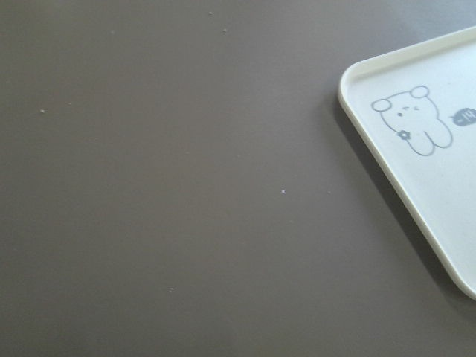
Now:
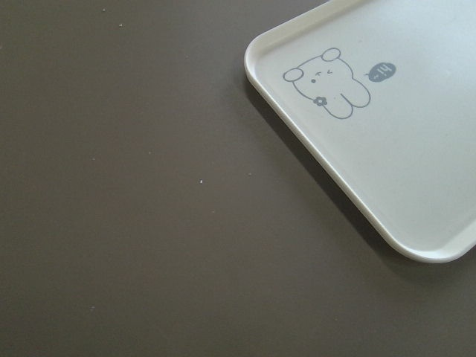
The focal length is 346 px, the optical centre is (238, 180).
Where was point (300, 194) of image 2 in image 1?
[375, 220]
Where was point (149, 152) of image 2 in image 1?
[240, 155]
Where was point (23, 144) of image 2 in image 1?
[127, 126]
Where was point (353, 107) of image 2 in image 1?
[435, 146]
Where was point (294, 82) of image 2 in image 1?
[381, 112]
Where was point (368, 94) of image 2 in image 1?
[450, 136]
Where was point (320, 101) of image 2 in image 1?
[404, 135]
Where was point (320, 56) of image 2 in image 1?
[409, 92]
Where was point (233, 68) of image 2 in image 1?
[325, 89]
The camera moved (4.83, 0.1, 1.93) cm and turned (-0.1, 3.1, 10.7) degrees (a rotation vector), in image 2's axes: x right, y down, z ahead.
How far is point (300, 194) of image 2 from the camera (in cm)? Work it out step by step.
Match in image 1: (375, 220)
Lens distortion: small
Corrected for the turn = (375, 220) rotated by (0.1, -3.1, -10.7) degrees = (359, 195)
Disparity in x = 359 − 300 = 59 px
Pixels from centre = 359 − 238 = 121 px
Depth = (focal length × move right − pixels from centre × move ahead) / disparity = (346 × 4.83 − 121 × 1.93) / 59 = (1671.18 − 233.53) / 59 = 1437.65 / 59 = 24.4 cm
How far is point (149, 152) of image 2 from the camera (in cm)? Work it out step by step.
Match in image 1: (240, 155)
Lens distortion: small
Corrected for the turn = (240, 155) rotated by (0.1, -3.1, -10.7) degrees = (217, 156)
Disparity in x = 217 − 149 = 68 px
Pixels from centre = 217 − 238 = -21 px
Depth = (focal length × move right − pixels from centre × move ahead) / disparity = (346 × 4.83 − (-21) × 1.93) / 68 = (1671.18 − (-40.53)) / 68 = 1711.71 / 68 = 25.2 cm
